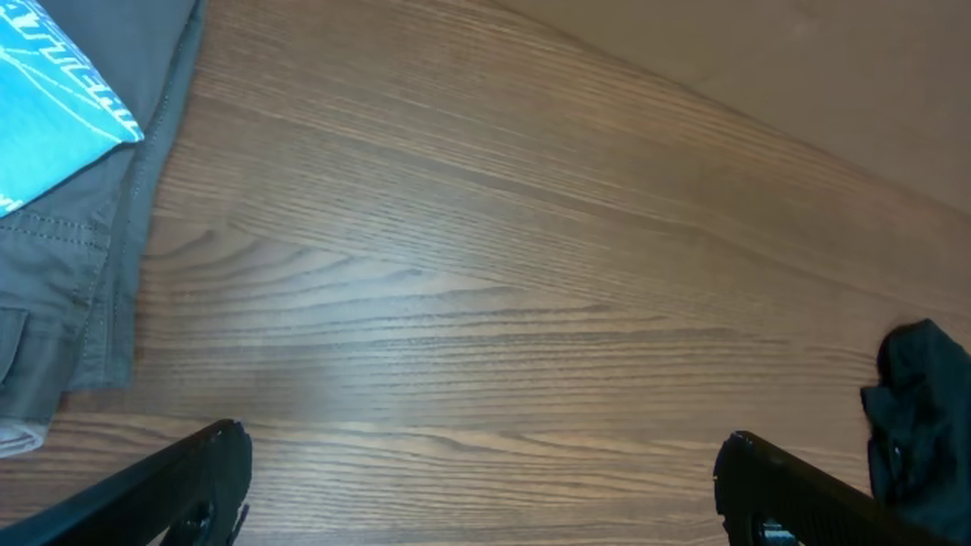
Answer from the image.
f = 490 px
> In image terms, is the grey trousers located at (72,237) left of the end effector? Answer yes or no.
yes
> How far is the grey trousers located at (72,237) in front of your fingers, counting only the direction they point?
roughly 145 mm
